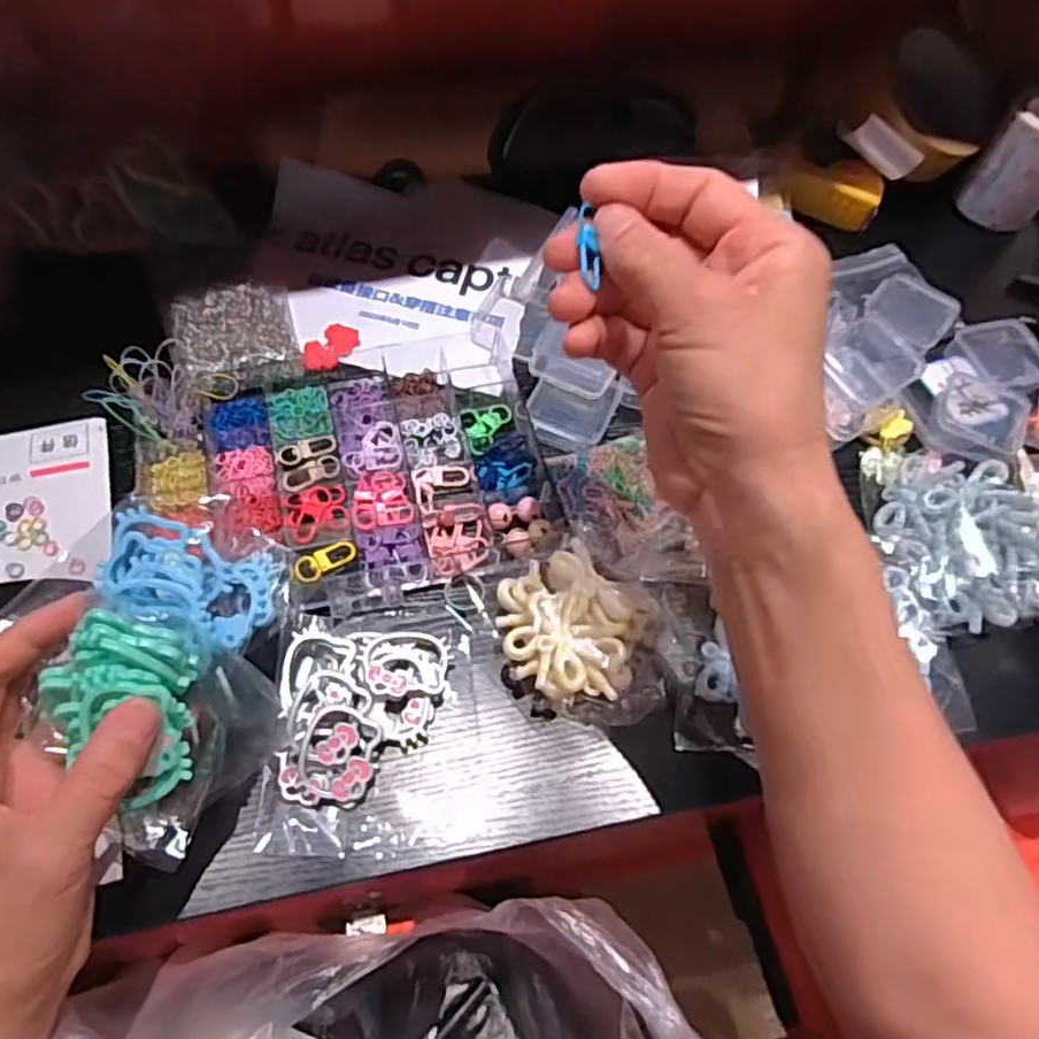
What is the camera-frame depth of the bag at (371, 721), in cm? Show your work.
Opposite edges: (383, 613), (381, 857)
Physical span parallel to the image plane ≈ 10.9 cm
Span in the image = √((383 - 381)² + (857 - 613)²) = 244 px
Focal length ≈ 730 px
Distance = focal length · physical span / span in the image = 730 · 10.9 / 244 = 32.6 cm
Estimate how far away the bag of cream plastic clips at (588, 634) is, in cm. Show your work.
Opposite edges: (578, 539), (579, 721)
Physical span parallel to the image plane ≈ 8.4 cm
Span in the image = √((579 - 578)² + (721 - 539)²) = 182 px
Distance = focal length · physical span / span in the image = 730 · 8.4 / 182 = 33.7 cm
